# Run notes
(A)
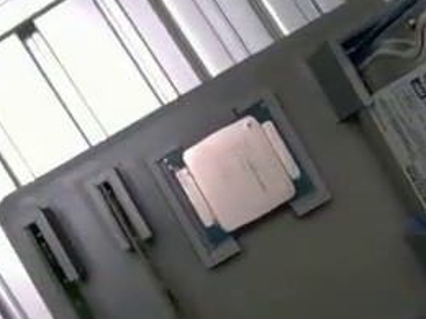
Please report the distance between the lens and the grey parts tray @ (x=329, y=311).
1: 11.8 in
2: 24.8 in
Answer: 1: 11.8 in
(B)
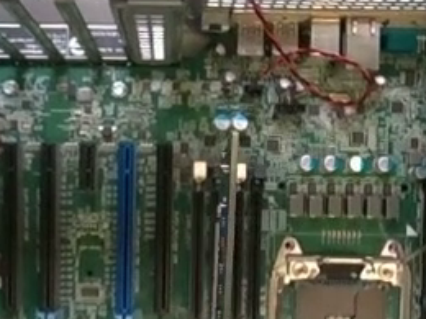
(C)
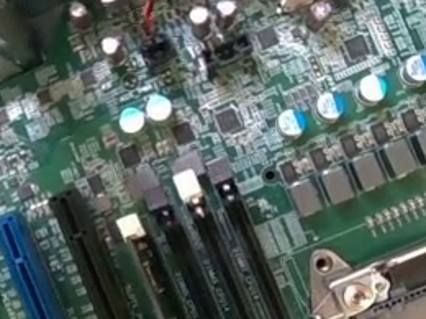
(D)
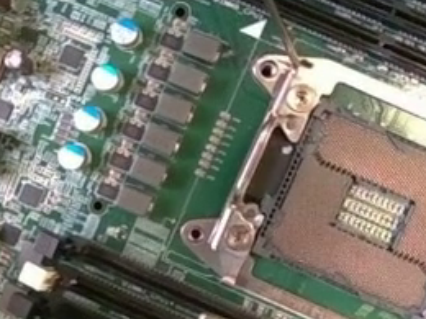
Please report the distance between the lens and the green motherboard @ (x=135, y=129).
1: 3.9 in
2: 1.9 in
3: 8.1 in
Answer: 3: 8.1 in
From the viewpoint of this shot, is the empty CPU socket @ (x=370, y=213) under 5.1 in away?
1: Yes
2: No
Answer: 2: No
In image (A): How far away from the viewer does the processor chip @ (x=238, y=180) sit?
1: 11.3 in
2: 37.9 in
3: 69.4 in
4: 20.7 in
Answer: 1: 11.3 in
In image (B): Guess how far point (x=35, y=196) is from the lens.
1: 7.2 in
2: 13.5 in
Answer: 2: 13.5 in
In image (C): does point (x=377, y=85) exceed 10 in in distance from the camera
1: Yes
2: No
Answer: 2: No
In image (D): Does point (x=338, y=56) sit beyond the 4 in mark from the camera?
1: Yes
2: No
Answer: 1: Yes
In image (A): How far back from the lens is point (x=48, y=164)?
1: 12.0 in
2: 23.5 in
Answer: 1: 12.0 in
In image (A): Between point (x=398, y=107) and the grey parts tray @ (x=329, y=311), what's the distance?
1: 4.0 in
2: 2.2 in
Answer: 1: 4.0 in
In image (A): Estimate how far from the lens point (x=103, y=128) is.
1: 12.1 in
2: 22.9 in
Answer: 1: 12.1 in
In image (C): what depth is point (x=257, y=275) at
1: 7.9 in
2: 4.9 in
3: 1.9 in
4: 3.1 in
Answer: 1: 7.9 in
